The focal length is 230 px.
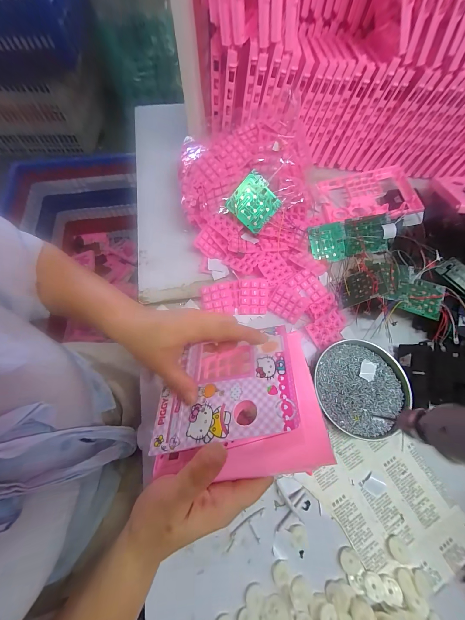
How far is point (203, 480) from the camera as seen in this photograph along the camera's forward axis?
168 millimetres

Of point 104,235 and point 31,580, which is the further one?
point 104,235

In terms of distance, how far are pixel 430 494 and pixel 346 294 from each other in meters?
0.292

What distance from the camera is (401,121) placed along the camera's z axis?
42.1cm

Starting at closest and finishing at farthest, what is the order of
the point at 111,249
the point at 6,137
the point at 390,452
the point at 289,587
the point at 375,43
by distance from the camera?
the point at 289,587, the point at 390,452, the point at 375,43, the point at 111,249, the point at 6,137

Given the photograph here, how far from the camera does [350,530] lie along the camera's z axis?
0.289 m

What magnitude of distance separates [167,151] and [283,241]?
39.5 centimetres

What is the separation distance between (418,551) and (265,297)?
0.374 metres

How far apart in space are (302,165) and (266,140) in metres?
0.079

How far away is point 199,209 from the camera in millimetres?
413

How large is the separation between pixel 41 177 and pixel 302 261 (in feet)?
3.631

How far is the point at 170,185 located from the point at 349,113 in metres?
0.375

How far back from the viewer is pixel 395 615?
0.248m

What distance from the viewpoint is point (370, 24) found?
1.362 ft

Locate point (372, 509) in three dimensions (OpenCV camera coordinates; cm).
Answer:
(18.0, 25.7, 29.8)

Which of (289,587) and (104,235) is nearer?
(289,587)

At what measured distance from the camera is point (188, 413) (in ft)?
0.725

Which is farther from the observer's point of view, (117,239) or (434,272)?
(117,239)

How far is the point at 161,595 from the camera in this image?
26.0 cm

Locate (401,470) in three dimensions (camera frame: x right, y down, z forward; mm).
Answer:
(230, 219, 315)

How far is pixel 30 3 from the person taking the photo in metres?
0.921

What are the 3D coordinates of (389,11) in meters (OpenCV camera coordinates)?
(0.261, -0.496, 0.384)

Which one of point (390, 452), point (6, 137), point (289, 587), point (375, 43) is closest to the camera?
point (289, 587)
